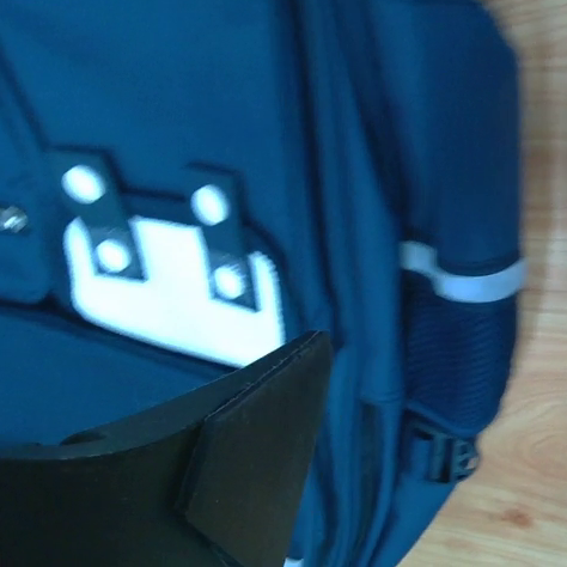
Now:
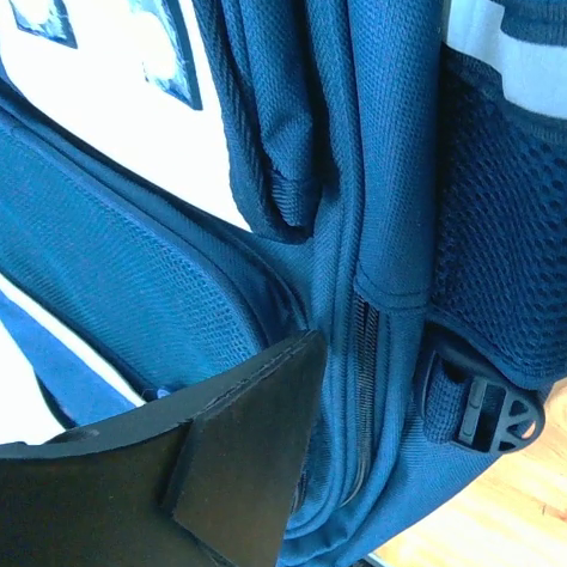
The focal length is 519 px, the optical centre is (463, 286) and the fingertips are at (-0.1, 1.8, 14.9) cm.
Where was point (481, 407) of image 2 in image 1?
[441, 454]
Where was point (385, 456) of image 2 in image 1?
[383, 503]
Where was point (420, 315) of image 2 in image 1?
[400, 403]
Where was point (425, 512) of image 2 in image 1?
[413, 538]
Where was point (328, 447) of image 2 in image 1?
[338, 512]
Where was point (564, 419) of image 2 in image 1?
[491, 448]
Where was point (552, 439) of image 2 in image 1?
[486, 464]
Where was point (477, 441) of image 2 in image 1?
[442, 477]
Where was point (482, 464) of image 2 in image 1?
[446, 492]
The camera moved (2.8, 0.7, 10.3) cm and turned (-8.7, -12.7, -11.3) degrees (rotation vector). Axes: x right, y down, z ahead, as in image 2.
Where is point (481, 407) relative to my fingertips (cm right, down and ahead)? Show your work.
Match in image 1: (441, 454)
Lens distortion: small
Corrected for the turn = (441, 454) rotated by (8.7, 12.7, 11.3) degrees = (531, 376)
Parallax in x = 531 - 481 = 50 px
Pixels from centre = 531 - 463 = 68 px
Depth = (focal length · move right - pixels from centre · move ahead) / parallax = (519 · 2.8 - 68 · 10.3) / 50 = (1453.2 - 700.4) / 50 = 752.8 / 50 = 15.1 cm
Right of the camera = (x - centre x) · depth / focal length = (481 - 463) · 15.1 / 519 = 0.5 cm
Down from the camera = (y - centre y) · depth / focal length = (407 - 286) · 15.1 / 519 = 3.5 cm
Offset = (right, down, depth) - fingertips = (0.5, 3.5, 15.1) - (-0.1, 1.8, 14.9) = (0.6, 1.7, 0.2) cm
Would the fingertips close on that exact spot? maybe
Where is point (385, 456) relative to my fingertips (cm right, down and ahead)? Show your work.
Match in image 1: (383, 503)
Lens distortion: small
Corrected for the turn = (383, 503) rotated by (8.7, 12.7, 11.3) degrees = (468, 405)
Parallax in x = 468 - 385 = 83 px
Pixels from centre = 468 - 463 = 5 px
Depth = (focal length · move right - pixels from centre · move ahead) / parallax = (519 · 2.8 - 5 · 10.3) / 83 = (1453.2 - 51.5) / 83 = 1401.7 / 83 = 16.9 cm
Right of the camera = (x - centre x) · depth / focal length = (385 - 463) · 16.9 / 519 = -2.5 cm
Down from the camera = (y - centre y) · depth / focal length = (456 - 286) · 16.9 / 519 = 5.5 cm
Offset = (right, down, depth) - fingertips = (-2.5, 5.5, 16.9) - (-0.1, 1.8, 14.9) = (-2.4, 3.7, 2.0) cm
Would the fingertips close on that exact spot? no
